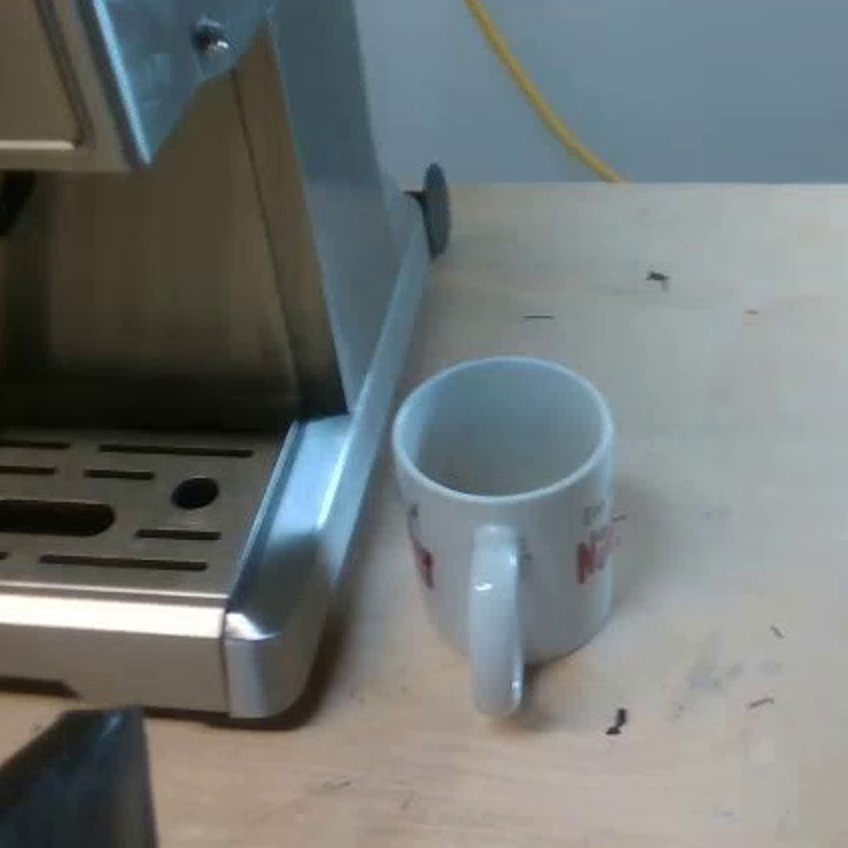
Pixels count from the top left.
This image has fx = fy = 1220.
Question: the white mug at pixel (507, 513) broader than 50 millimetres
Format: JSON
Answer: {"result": true}

